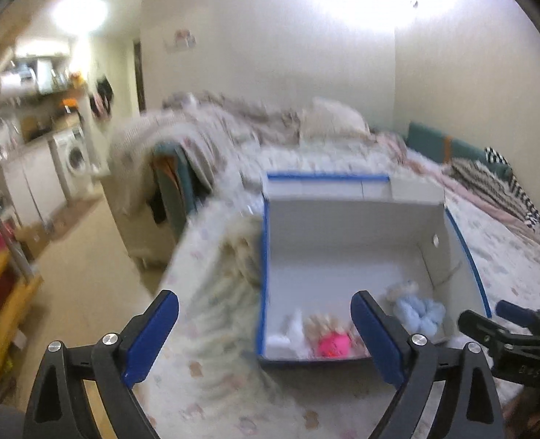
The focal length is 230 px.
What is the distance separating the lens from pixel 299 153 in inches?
42.59

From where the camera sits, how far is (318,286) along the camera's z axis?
361 mm

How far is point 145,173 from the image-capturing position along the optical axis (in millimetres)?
563

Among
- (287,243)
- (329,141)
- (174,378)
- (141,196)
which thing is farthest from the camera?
(329,141)

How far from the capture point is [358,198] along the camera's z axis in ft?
1.085

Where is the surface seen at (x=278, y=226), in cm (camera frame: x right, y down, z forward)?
(1.4, 1.1, 37.4)

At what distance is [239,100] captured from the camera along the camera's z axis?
143.2cm

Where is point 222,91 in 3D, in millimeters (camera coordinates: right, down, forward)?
(-346, -947, 1448)

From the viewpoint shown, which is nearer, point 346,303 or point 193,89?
point 346,303

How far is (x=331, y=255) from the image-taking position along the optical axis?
40.5 cm

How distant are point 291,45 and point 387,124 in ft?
3.425

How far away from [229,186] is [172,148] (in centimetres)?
20.7

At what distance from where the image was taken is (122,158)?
0.644 metres

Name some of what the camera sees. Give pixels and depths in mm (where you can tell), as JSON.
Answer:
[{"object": "pink duck toy", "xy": [334, 344], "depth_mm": 254}, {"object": "yellow rack", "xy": [7, 308]}, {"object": "white cardboard box", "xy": [340, 235], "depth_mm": 389}, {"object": "light blue scrunchie", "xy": [418, 313], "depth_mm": 286}, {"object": "pillow", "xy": [336, 117], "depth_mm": 1167}, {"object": "washing machine", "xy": [75, 158]}]

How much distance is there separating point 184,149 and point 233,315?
0.419 metres

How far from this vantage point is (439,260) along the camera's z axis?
1.097ft

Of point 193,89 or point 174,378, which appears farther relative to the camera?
point 193,89

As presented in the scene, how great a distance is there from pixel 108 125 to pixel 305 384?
3.570m
